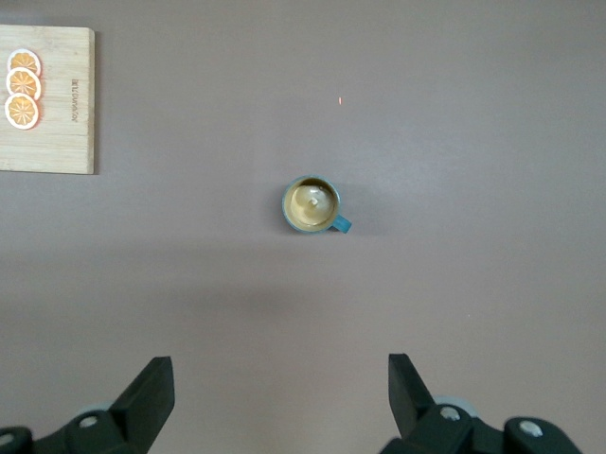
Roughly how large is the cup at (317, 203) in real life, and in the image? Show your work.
True size ~ 8.9 cm
Edges: (282, 205), (339, 203)
Size in pixels = sqrt((339 - 282)**2 + (205 - 203)**2) = 57 px
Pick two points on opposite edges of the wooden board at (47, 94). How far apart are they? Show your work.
True size ~ 23.6 cm
Edges: (47, 26), (47, 171)
Size in pixels = 171 - 26 = 145 px
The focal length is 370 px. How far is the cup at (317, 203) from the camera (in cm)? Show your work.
Distance = focal length * true size / size in pixels = 370 * 8.9 / 57 = 57.8 cm
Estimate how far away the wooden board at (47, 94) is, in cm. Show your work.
Distance = focal length * true size / size in pixels = 370 * 23.6 / 145 = 60.2 cm
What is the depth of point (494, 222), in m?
0.59
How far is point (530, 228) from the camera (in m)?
0.59
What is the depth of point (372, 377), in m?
0.62
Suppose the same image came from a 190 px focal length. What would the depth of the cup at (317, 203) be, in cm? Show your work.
Distance = focal length * true size / size in pixels = 190 * 8.9 / 57 = 29.7 cm
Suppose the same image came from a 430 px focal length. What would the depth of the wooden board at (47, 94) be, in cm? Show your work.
Distance = focal length * true size / size in pixels = 430 * 23.6 / 145 = 70.0 cm
